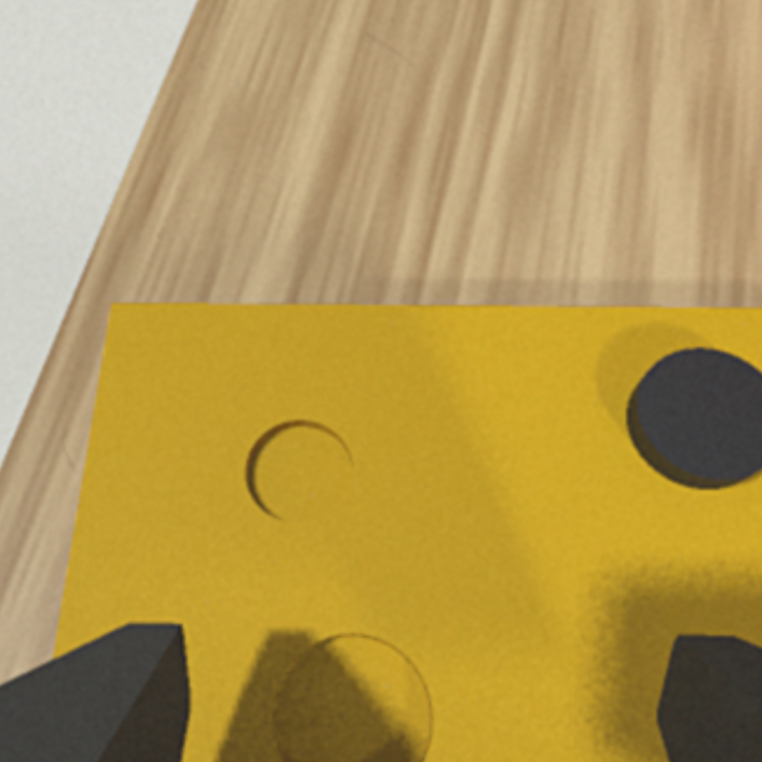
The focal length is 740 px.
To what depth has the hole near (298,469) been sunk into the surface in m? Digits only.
0.004
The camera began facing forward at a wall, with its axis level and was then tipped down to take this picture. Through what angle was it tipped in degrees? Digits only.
65
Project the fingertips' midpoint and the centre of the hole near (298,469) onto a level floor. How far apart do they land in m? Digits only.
0.044
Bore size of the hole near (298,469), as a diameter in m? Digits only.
0.021
